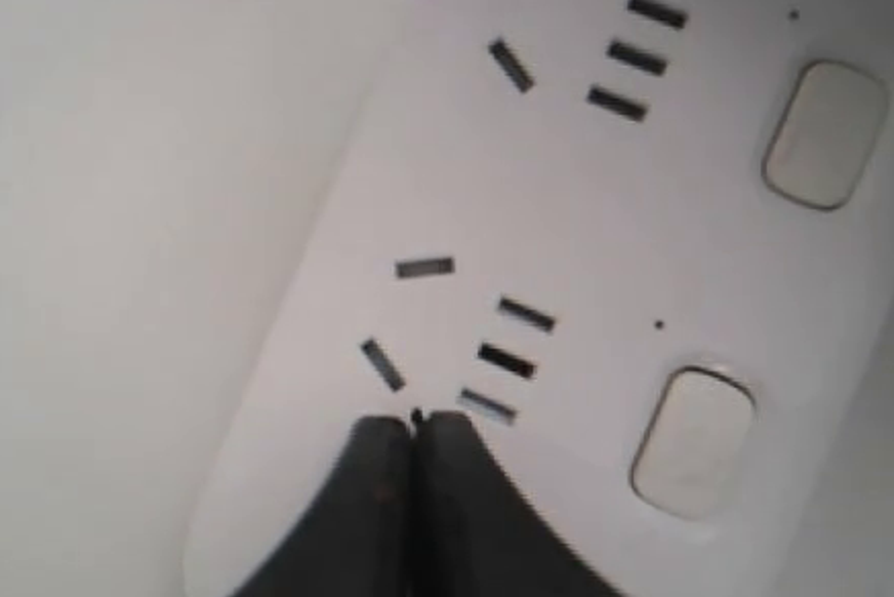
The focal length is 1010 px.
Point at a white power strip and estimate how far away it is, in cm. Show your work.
Pixel: (554, 234)
Opposite edges: (365, 106), (880, 324)
Apparent size = sqrt((880 - 365)^2 + (324 - 106)^2) = 559 px
True size: about 6.7 cm
Distance from the camera = focal length * true size / apparent size = 1010 * 6.7 / 559 = 12.1 cm
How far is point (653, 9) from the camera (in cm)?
12.3
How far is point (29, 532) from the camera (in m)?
0.152
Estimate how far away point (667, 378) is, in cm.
12.1
